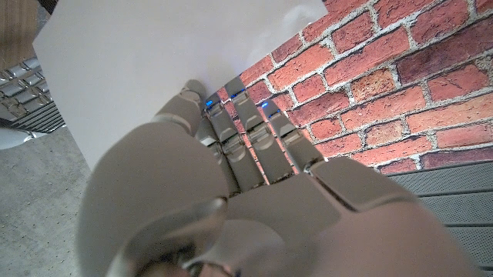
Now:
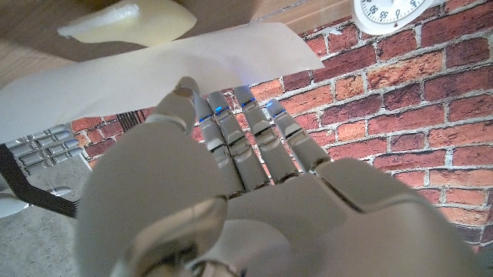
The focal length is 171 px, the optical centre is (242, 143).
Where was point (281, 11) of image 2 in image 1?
out of view
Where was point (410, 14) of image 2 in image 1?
out of view
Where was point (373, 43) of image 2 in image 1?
out of view
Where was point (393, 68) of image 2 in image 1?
out of view
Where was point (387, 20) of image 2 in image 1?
out of view
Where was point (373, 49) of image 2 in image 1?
out of view
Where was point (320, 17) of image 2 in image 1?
out of view
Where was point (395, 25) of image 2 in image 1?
out of view
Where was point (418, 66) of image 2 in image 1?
out of view
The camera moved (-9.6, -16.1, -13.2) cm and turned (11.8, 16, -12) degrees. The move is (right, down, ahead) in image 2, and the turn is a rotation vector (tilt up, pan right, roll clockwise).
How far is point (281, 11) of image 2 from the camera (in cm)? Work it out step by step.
In image 1: out of view, so can't triangulate
Depth ≈ 30.8 cm
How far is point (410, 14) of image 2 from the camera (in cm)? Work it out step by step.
In image 1: out of view, so can't triangulate
Depth ≈ 19.0 cm
